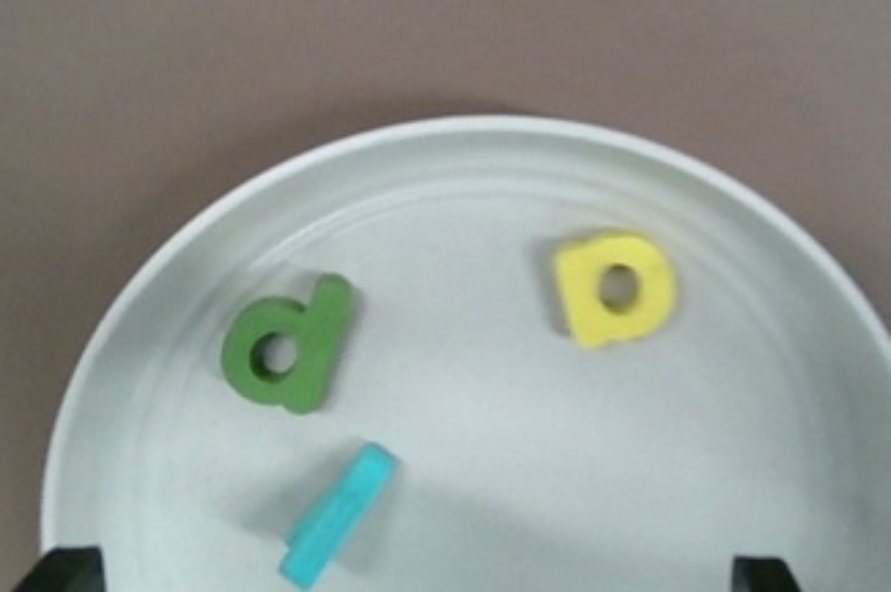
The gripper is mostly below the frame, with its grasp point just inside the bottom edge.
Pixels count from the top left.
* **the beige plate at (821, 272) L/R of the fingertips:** Right
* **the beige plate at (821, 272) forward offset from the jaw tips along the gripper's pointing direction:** 62 millimetres
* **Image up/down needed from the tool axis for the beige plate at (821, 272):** Up
